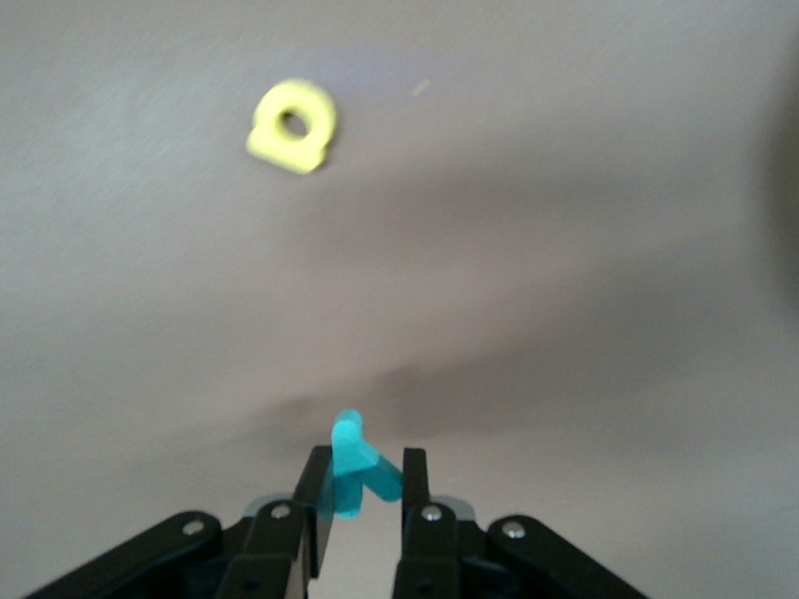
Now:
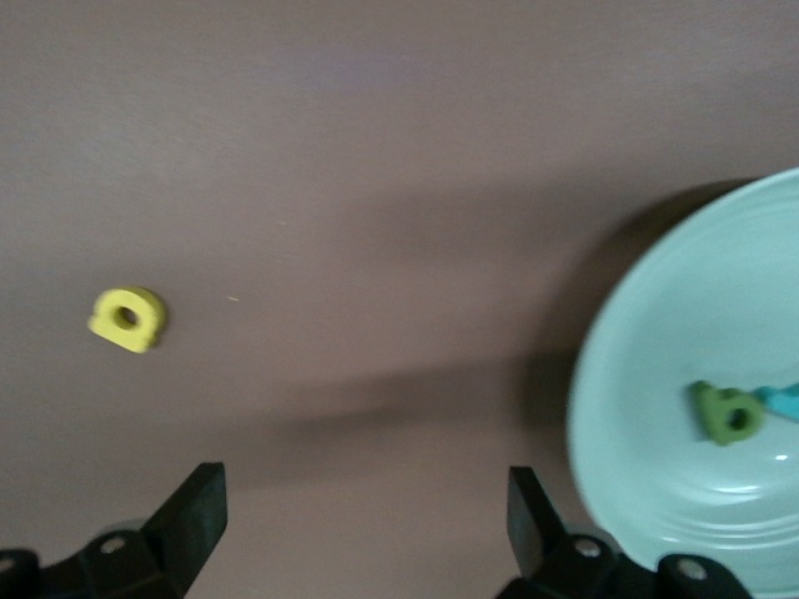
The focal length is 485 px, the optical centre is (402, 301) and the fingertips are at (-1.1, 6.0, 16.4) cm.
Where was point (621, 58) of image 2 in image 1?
out of view
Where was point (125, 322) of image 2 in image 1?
[291, 131]
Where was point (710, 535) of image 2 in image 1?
out of view
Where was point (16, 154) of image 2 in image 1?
out of view
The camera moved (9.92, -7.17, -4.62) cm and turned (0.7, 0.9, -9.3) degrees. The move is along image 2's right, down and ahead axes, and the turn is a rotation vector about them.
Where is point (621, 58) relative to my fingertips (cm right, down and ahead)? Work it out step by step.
Match in image 1: out of view, so can't triangulate
Estimated depth ≈ 18.7 cm
Right of the camera = (x − centre x) × depth ÷ focal length = (621 − 402) × 18.7 ÷ 485 = 8.4 cm
Down from the camera = (y − centre y) × depth ÷ focal length = (58 − 301) × 18.7 ÷ 485 = -9.4 cm
From the fingertips = (right, down, depth) − fingertips = (8.4, -9.4, 18.7) − (-1.1, 6.0, 16.4) = (9.5, -15.4, 2.3) cm
Between the fingers? no
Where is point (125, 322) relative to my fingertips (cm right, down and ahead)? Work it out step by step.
Match in image 1: (291, 131)
Lens distortion: small
Without the rotation = (291, 131) rotated by (-0.7, -0.9, 9.3) degrees = (312, 121)
Parallax in y = 121 − 322 = -201 px
Pixels from centre = 121 − 301 = -180 px
Depth = (focal length × move down − pixels from centre × move ahead) ÷ parallax = (485 × (-7.17) − (-180) × (-4.62)) ÷ (-201) = (-3477.45 − 831.6) ÷ (-201) = -4309.05 ÷ (-201) = 21.4 cm
Right of the camera ≈ -12.4 cm
Down from the camera ≈ 0.9 cm
From the fingertips = (right, down, depth) − fingertips = (-12.4, 0.9, 21.4) − (-1.1, 6.0, 16.4) = (-11.3, -5.1, 5.0) cm
Between the fingers? no
